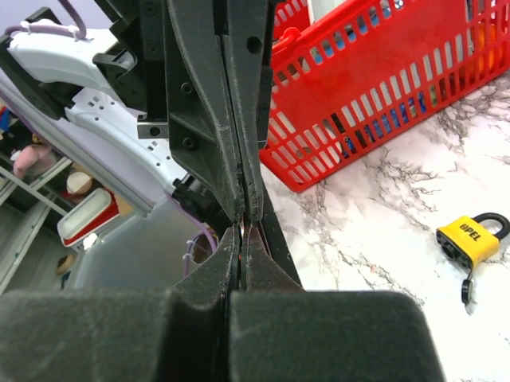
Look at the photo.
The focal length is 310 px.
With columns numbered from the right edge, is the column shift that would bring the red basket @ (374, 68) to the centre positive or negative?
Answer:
positive
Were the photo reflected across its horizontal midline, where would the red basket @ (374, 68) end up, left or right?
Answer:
right
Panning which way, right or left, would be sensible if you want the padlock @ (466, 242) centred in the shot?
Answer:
right
